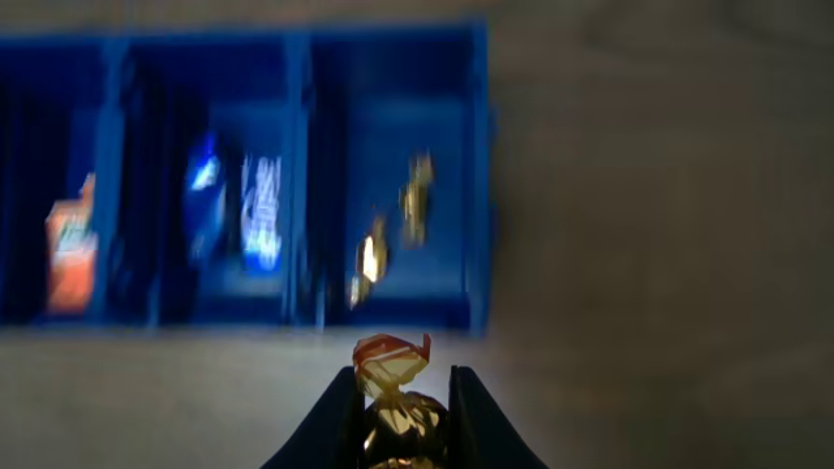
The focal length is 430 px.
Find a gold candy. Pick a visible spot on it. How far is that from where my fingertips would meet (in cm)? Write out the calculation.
Where the fingertips would meet: at (416, 369), depth ≈ 9.9 cm
Gold candy: at (415, 193), depth ≈ 29.3 cm
Ahead = object depth - fingertip depth = 29.3 - 9.9 = 19.4 cm
Right of the fingertips ≈ 0.0 cm
Down from the fingertips ≈ -6.2 cm
Distance = sqrt(ahead^2 + right^2 + down^2) = sqrt(19.4^2 + 0.0^2 + (-6.2)^2) = 20.4 cm
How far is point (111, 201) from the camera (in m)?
0.224
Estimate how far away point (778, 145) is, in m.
0.289
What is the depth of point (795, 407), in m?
0.272
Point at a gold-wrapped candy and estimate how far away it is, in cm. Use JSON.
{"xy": [407, 417], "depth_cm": 8.5}
